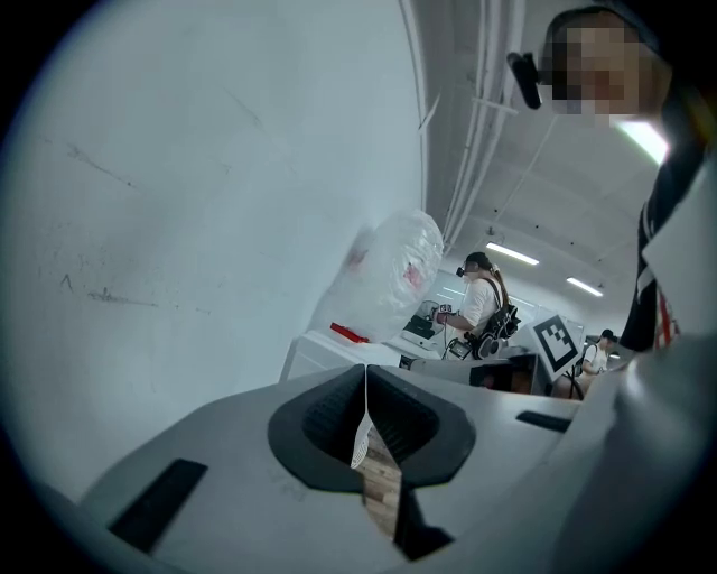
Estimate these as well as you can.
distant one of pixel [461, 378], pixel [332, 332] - pixel [332, 332]
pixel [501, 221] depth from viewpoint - 2.545 m
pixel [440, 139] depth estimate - 1.264 m
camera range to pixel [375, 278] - 0.503 m
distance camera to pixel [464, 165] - 1.343 m
